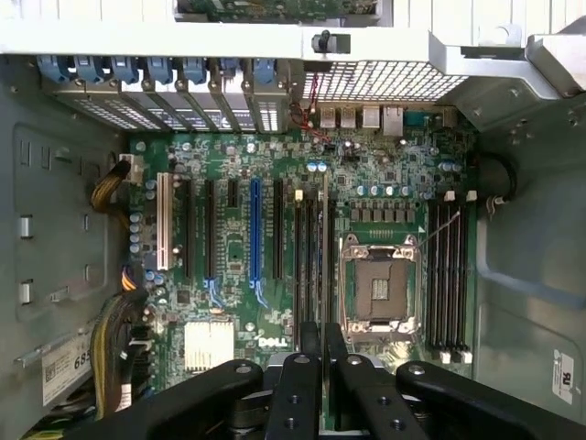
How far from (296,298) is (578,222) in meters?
0.218

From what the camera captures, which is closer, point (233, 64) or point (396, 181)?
point (233, 64)

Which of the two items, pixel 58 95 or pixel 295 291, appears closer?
pixel 58 95

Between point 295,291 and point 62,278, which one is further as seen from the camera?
point 295,291

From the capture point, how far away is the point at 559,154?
23.2cm

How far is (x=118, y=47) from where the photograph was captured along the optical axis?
17.6cm

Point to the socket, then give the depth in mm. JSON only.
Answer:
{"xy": [377, 288], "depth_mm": 336}

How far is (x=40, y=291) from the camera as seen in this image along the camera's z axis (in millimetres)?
221

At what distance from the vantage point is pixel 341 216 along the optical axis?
0.335 metres

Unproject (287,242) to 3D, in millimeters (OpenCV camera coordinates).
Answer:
(-4, 17, 335)

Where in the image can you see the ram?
(325, 257)

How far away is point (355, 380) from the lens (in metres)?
0.095

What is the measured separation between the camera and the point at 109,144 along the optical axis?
30.7cm

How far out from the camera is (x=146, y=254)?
0.330 meters

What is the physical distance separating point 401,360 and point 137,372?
0.242m

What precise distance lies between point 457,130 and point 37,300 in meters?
0.359

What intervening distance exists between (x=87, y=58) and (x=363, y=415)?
22.5cm

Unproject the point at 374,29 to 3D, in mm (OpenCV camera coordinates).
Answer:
(41, -99, 182)

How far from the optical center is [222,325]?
0.330 m
